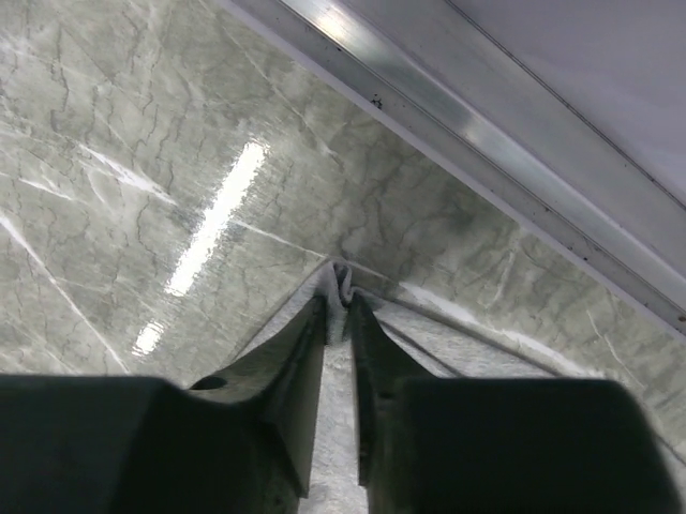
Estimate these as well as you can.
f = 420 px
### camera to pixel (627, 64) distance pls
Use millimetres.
145 millimetres or so.

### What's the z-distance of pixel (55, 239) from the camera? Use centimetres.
Looks like 14.4 centimetres.

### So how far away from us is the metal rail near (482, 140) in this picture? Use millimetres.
Depth: 137 millimetres.

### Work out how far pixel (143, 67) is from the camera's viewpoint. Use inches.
4.5 inches.

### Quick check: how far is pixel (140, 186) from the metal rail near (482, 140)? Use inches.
That's roughly 4.4 inches.

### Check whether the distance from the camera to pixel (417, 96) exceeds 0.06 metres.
Yes

